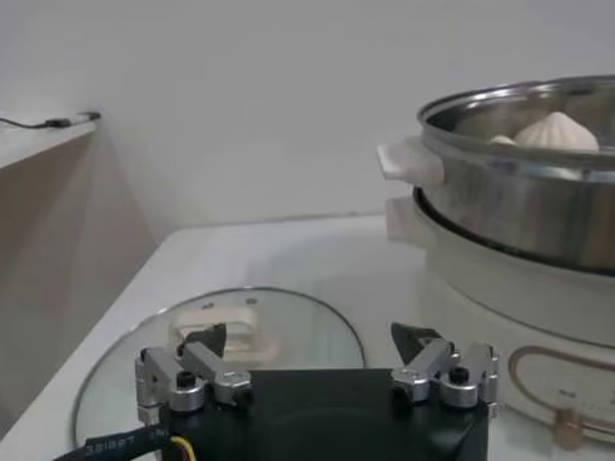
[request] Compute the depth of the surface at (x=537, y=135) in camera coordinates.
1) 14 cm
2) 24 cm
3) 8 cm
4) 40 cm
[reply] 4)
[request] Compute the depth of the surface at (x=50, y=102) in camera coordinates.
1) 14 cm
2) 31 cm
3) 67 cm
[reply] 3)
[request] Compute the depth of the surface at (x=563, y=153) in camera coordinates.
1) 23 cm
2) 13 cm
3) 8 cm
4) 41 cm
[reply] 1)
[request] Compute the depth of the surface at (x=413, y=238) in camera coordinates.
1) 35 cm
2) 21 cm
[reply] 1)
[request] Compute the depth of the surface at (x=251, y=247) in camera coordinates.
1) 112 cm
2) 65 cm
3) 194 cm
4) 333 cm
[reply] 2)
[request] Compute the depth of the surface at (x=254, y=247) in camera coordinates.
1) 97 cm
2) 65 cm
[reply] 2)
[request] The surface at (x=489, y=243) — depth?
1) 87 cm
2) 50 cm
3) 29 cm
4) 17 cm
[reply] 3)
